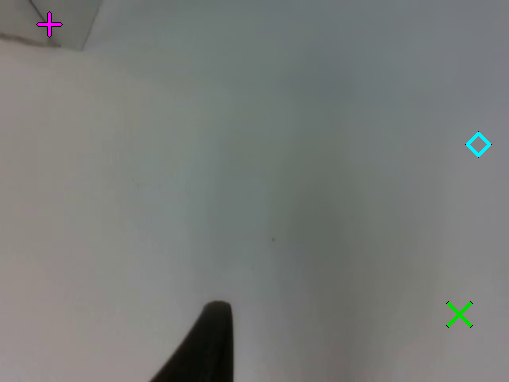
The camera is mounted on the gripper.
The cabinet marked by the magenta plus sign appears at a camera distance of 37.8 cm.
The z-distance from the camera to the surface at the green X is 35.0 cm.
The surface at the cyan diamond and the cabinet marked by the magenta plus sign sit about 34.7 cm from each other.
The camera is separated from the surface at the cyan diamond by 38.3 cm.
